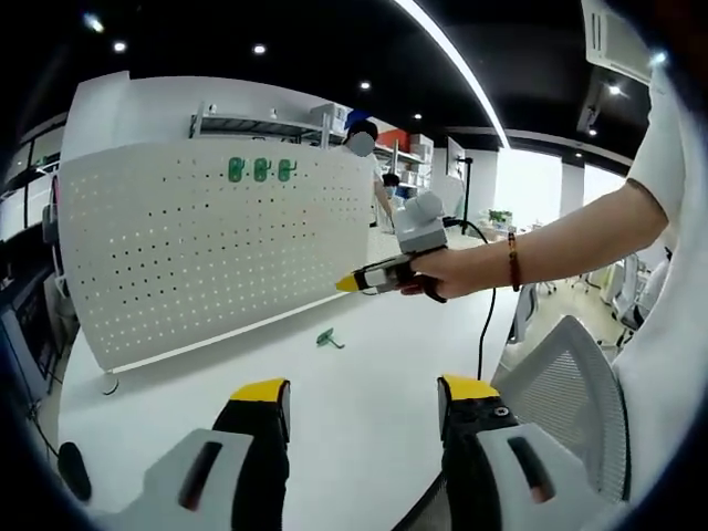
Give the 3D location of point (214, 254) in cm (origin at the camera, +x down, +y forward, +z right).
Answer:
(-2.8, 35.1, -25.4)

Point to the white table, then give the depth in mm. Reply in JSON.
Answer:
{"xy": [354, 387], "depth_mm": 323}

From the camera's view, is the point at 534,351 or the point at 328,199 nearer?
the point at 534,351

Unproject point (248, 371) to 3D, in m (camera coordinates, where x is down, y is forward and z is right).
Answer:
(0.165, 0.328, -0.183)

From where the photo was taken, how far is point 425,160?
4394mm

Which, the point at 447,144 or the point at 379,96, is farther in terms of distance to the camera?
the point at 379,96

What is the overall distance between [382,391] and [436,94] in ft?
14.31

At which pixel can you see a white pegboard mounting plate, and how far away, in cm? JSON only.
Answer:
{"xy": [210, 254], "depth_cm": 34.7}

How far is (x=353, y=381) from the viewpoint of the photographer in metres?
0.34

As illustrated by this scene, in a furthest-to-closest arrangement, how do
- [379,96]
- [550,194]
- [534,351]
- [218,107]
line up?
[550,194] → [379,96] → [218,107] → [534,351]

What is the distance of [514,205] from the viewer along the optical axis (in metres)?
4.43

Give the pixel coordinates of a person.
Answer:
(363, 149)

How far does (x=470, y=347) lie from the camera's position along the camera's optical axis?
422mm

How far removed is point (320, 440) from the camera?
0.23 metres

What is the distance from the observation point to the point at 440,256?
283mm

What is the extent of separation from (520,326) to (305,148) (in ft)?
3.51

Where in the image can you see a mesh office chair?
(564,387)

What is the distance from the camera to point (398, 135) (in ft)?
13.99

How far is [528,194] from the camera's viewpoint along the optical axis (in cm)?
413.2

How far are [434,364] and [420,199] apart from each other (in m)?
0.28

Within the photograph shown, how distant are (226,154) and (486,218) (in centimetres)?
397.8
